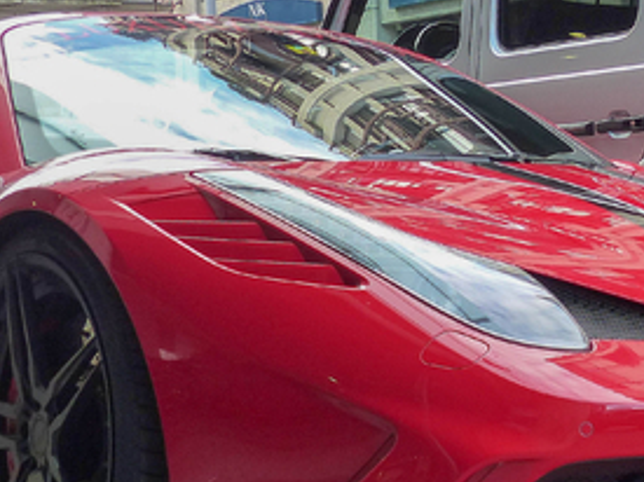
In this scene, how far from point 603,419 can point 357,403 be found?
1.09ft

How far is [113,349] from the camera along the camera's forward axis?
2588 mm

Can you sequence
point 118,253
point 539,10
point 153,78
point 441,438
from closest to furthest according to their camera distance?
point 441,438 < point 118,253 < point 153,78 < point 539,10

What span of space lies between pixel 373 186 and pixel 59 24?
3.51ft

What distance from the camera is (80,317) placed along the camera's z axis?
273cm

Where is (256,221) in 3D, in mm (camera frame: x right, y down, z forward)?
(-99, -30, 2529)

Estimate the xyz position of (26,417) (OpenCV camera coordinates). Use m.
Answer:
(-0.49, 0.30, 2.83)

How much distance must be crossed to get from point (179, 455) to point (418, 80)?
1.53 meters

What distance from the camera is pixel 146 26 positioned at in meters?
3.64

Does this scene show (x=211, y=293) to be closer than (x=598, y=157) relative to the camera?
Yes

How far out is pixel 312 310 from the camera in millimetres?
2338

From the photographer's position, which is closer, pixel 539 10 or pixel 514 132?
pixel 514 132

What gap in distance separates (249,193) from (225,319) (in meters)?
0.28

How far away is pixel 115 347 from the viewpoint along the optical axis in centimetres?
259

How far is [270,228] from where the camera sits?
2505mm

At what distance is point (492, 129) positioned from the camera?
3.60 m

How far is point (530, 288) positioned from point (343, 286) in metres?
0.27

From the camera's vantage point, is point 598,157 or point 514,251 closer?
point 514,251

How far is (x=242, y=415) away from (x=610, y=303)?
55 centimetres

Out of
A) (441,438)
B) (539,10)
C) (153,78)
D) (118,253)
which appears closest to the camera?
(441,438)

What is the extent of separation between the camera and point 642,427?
218cm

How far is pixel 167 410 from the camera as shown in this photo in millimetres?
2486

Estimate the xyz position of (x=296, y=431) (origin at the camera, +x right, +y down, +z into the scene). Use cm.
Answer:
(-4, 27, 233)
